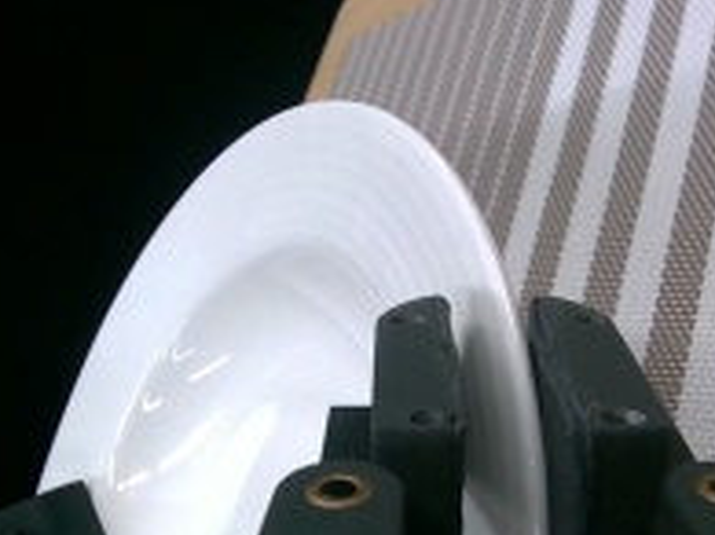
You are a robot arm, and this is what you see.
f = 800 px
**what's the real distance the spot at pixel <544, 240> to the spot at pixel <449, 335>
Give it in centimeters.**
13.9 cm

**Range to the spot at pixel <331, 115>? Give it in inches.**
6.2 in

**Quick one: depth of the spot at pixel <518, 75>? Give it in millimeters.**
267 mm

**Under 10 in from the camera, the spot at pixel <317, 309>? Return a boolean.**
true

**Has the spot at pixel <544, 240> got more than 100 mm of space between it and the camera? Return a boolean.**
true

